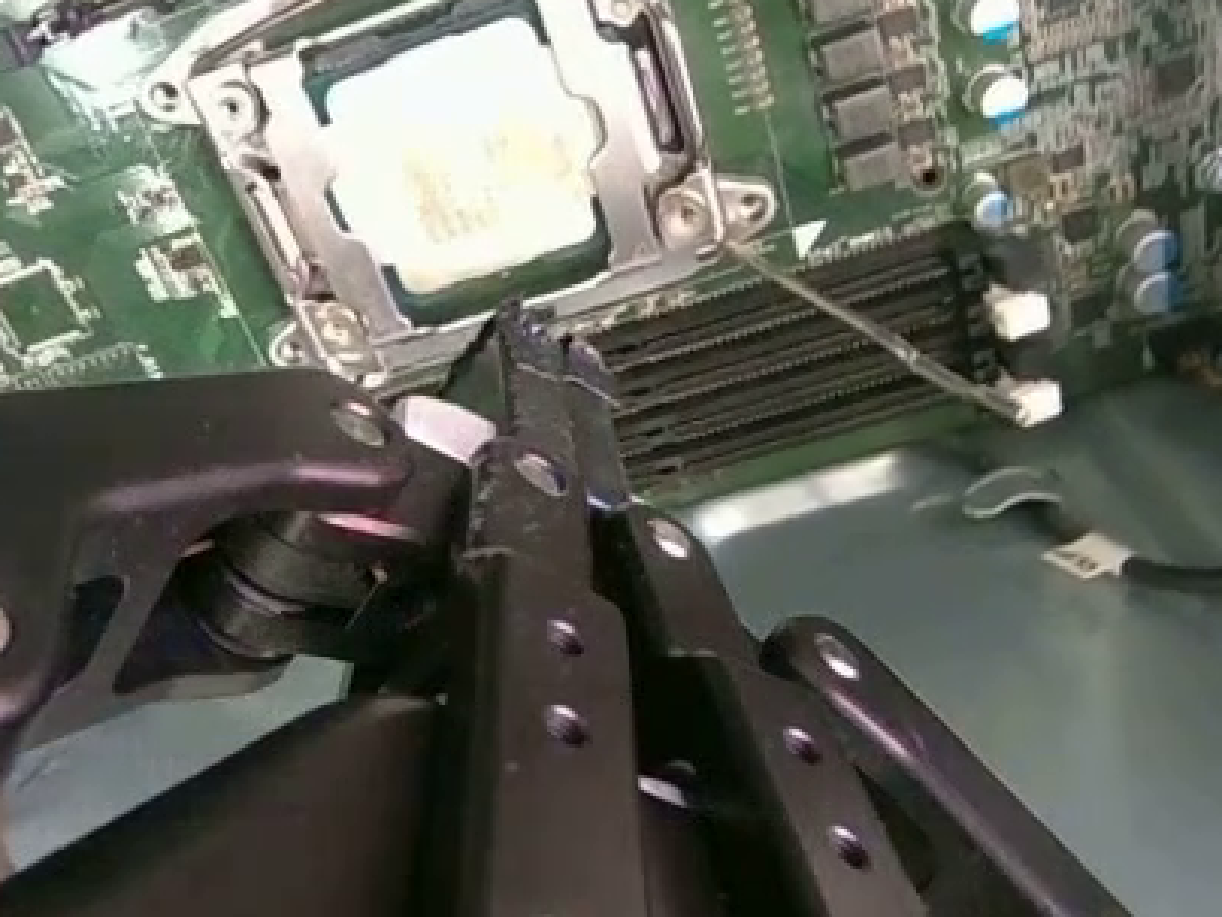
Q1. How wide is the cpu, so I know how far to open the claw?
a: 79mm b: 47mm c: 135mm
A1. b

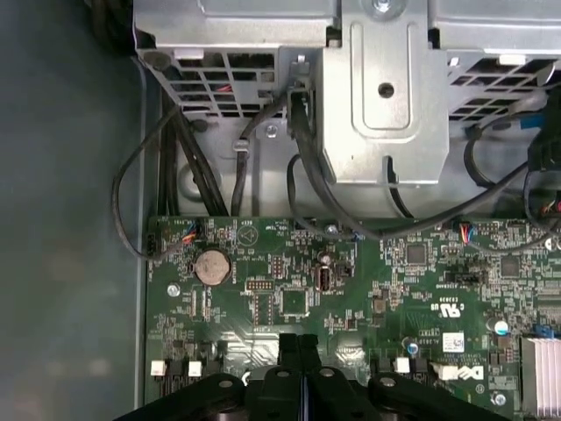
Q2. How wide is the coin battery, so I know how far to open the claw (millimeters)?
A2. 21mm

